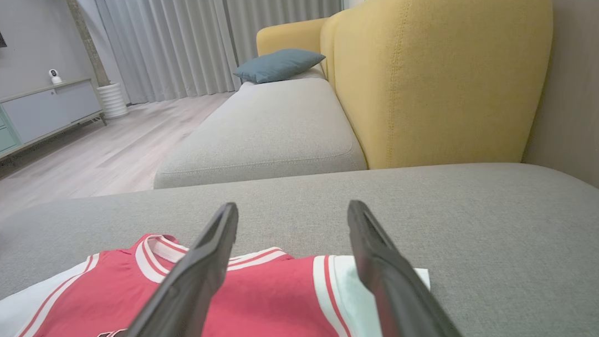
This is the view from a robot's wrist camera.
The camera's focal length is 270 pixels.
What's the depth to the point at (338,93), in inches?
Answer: ~50.5 in
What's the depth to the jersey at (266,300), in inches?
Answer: ~8.3 in
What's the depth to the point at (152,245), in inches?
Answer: ~12.0 in
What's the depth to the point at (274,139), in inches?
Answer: ~28.5 in
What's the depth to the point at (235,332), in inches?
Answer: ~7.9 in
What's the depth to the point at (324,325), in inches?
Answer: ~7.8 in
